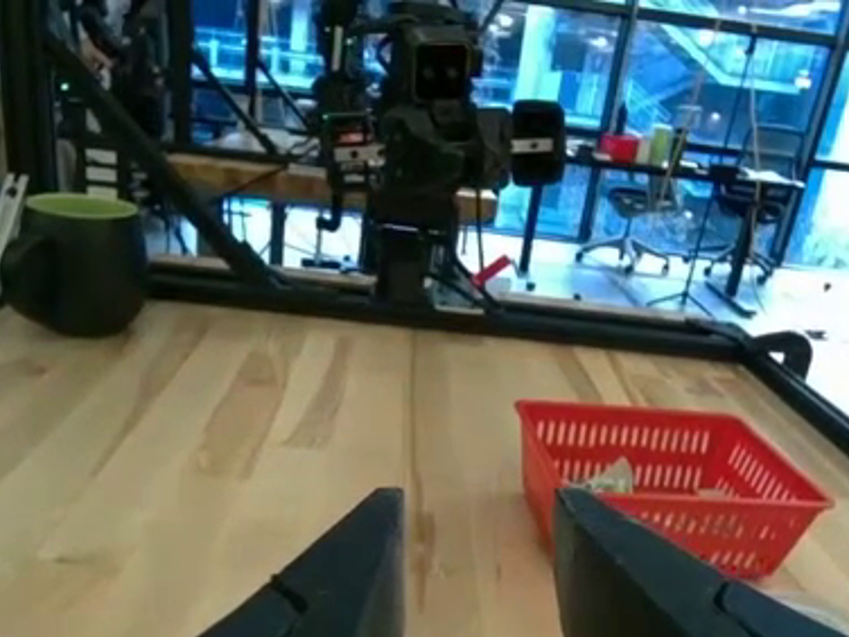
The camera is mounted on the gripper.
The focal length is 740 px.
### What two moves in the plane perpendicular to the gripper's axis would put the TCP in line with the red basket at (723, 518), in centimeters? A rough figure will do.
14 centimeters right, then 13 centimeters down

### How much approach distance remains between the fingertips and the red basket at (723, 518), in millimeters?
238 millimeters

